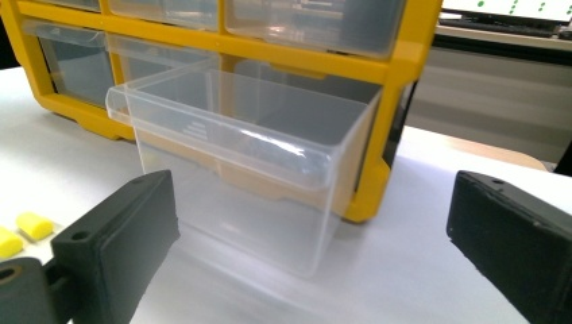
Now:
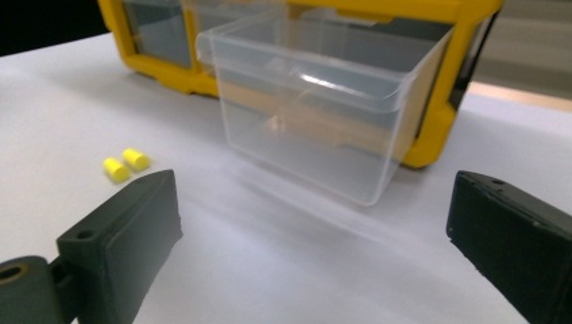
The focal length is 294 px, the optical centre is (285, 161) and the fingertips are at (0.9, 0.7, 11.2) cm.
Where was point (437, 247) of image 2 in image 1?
[383, 315]
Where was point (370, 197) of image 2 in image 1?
[307, 268]
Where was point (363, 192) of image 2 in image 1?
[300, 261]
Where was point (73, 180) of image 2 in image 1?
out of view
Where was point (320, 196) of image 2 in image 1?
[256, 260]
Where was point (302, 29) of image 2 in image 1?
[238, 79]
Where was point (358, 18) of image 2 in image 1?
[293, 71]
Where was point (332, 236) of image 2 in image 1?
[269, 311]
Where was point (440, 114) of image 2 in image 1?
[376, 169]
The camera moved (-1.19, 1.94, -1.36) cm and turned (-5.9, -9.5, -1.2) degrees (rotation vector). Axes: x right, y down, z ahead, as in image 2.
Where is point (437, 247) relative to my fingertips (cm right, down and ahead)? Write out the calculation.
Match in image 1: (383, 315)
Lens distortion: small
With the camera's turn undone = (383, 315) rotated by (5.9, 9.5, 1.2) degrees = (431, 290)
Disparity in y = 290 - 247 = 43 px
Pixels from centre = 290 - 161 = 129 px
Depth = (focal length · move down - pixels from centre · move ahead) / disparity = (294 · 1.94 - 129 · (-1.36)) / 43 = (570.36 - (-175.44)) / 43 = 745.8 / 43 = 17.3 cm
Right of the camera = (x - centre x) · depth / focal length = (437 - 285) · 17.3 / 294 = 8.9 cm
Down from the camera = (y - centre y) · depth / focal length = (247 - 161) · 17.3 / 294 = 5.1 cm
Offset = (right, down, depth) - fingertips = (8.9, 5.1, 17.3) - (0.9, 0.7, 11.2) = (8.0, 4.4, 6.1) cm
Between the fingers? no
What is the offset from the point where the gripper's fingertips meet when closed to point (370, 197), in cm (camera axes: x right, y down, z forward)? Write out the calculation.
Match in image 1: (307, 268)
Lens distortion: small
With the camera's turn undone = (307, 268) rotated by (5.9, 9.5, 1.2) degrees = (354, 238)
Disparity in y = 238 - 197 = 41 px
Pixels from centre = 238 - 161 = 77 px
Depth = (focal length · move down - pixels from centre · move ahead) / disparity = (294 · 1.94 - 77 · (-1.36)) / 41 = (570.36 - (-104.72)) / 41 = 675.08 / 41 = 16.5 cm
Right of the camera = (x - centre x) · depth / focal length = (370 - 285) · 16.5 / 294 = 4.8 cm
Down from the camera = (y - centre y) · depth / focal length = (197 - 161) · 16.5 / 294 = 2.0 cm
Offset = (right, down, depth) - fingertips = (4.8, 2.0, 16.5) - (0.9, 0.7, 11.2) = (3.9, 1.3, 5.3) cm
Between the fingers? no
